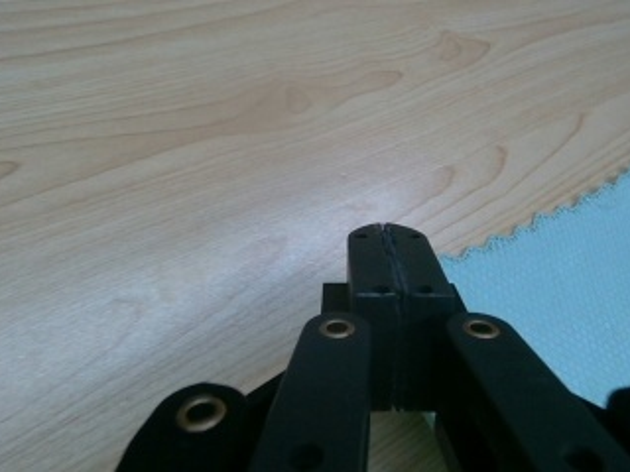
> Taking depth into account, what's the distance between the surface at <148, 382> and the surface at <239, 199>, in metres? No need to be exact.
0.07 m
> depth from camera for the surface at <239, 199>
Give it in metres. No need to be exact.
0.16 m
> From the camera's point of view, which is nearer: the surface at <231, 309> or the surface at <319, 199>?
The surface at <231, 309>
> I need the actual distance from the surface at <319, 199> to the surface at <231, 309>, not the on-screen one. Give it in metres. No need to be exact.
0.05 m
